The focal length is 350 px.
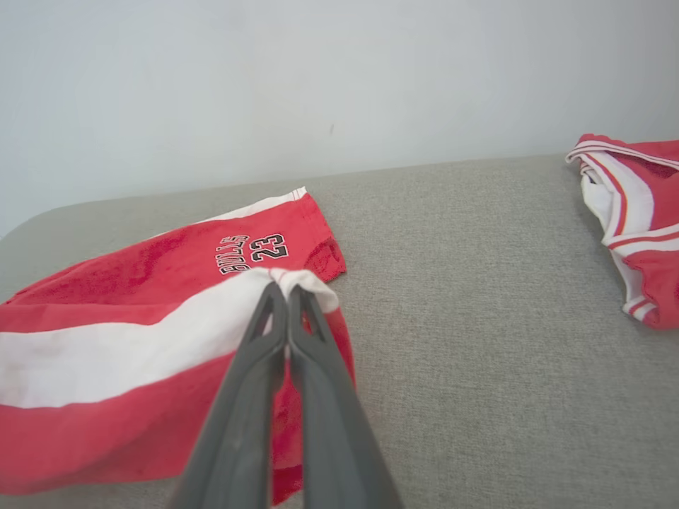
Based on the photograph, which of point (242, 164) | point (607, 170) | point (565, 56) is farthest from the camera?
point (242, 164)

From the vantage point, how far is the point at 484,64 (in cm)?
45.8

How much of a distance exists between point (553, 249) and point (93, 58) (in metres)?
0.68

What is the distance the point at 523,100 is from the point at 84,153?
75.1 cm

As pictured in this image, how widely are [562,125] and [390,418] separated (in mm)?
469

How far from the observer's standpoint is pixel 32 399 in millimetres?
152

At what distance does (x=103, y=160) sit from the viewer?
64.4 centimetres

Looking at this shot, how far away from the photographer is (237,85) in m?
0.52

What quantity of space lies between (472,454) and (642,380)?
9.7 centimetres

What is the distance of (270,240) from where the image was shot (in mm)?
323

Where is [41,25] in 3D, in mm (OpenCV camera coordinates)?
(-468, -366, 503)

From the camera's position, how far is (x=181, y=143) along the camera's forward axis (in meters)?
0.59

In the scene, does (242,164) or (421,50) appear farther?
(242,164)

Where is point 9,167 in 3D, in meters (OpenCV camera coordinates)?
(-0.743, -0.202, 0.701)

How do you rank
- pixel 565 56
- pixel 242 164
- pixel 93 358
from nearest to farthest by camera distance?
pixel 93 358, pixel 565 56, pixel 242 164

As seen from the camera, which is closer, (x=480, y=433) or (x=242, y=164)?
(x=480, y=433)

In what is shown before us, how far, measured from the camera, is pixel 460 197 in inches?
13.20

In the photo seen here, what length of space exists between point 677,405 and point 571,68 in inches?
16.24

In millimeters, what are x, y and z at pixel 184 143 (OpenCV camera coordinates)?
(-270, -195, 592)

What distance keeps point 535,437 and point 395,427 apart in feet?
0.22

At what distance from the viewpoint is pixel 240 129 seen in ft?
1.84

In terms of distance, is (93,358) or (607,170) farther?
(607,170)

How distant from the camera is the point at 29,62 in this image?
54.3cm
